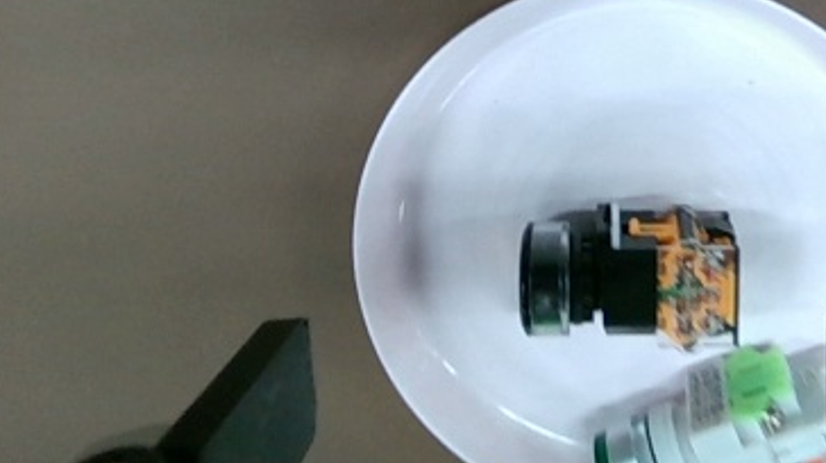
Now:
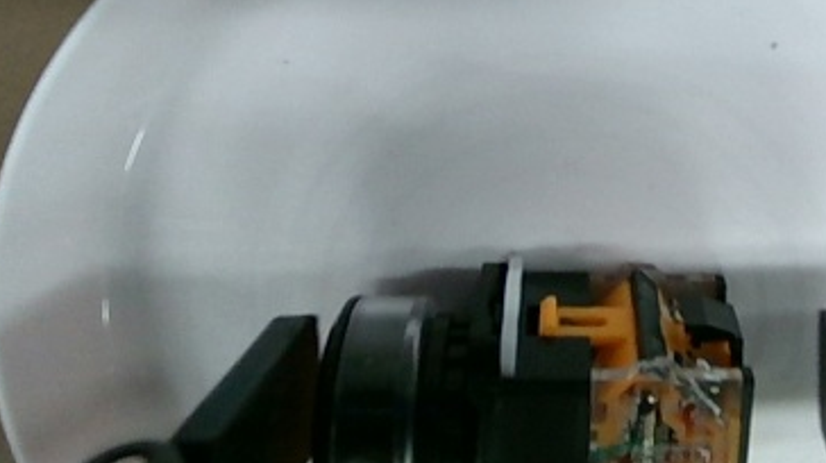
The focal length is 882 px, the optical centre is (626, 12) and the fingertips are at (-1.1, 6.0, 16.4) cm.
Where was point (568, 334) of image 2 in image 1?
[645, 234]
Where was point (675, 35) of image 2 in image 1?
[696, 79]
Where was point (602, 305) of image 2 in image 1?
[662, 223]
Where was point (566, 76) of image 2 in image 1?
[639, 103]
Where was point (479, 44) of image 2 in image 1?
[594, 88]
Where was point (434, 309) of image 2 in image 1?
[574, 228]
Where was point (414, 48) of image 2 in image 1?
[561, 92]
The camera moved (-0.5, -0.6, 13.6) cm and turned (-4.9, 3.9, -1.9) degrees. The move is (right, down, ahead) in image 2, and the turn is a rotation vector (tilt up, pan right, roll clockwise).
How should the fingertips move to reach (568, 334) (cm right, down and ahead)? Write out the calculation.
Match in image 1: (645, 234)
Lens distortion: small
Corrected for the turn = (645, 234) rotated by (4.9, -3.9, 1.9) degrees = (579, 155)
Disparity in y = 155 - 334 = -179 px
Pixels from centre = 155 - 12 = 143 px
Depth = (focal length * move down - pixels from centre * move ahead) / disparity = (882 * (-0.6) - 143 * 13.6) / (-179) = (-529.2 - 1944.8) / (-179) = -2474 / (-179) = 13.8 cm
Right of the camera = (x - centre x) * depth / focal length = (568 - 626) * 13.8 / 882 = -0.9 cm
Down from the camera = (y - centre y) * depth / focal length = (334 - 12) * 13.8 / 882 = 5.0 cm
From the fingertips = (right, down, depth) - fingertips = (-0.9, 5.0, 13.8) - (-1.1, 6.0, 16.4) = (0.2, -1.0, -2.6) cm
Would the fingertips close on that exact spot? maybe
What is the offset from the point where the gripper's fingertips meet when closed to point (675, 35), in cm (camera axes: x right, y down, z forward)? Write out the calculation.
Match in image 1: (696, 79)
Lens distortion: small
Corrected for the turn = (696, 79) rotated by (4.9, -3.9, 1.9) degrees = (635, 5)
Disparity in x = 635 - 675 = -40 px
Pixels from centre = 635 - 626 = 9 px
Depth = (focal length * move right - pixels from centre * move ahead) / disparity = (882 * (-0.5) - 9 * 13.6) / (-40) = (-441 - 122.4) / (-40) = -563.4 / (-40) = 14.1 cm
Right of the camera = (x - centre x) * depth / focal length = (675 - 626) * 14.1 / 882 = 0.8 cm
Down from the camera = (y - centre y) * depth / focal length = (35 - 12) * 14.1 / 882 = 0.4 cm
From the fingertips = (right, down, depth) - fingertips = (0.8, 0.4, 14.1) - (-1.1, 6.0, 16.4) = (1.9, -5.6, -2.3) cm
Would the fingertips close on that exact spot? no
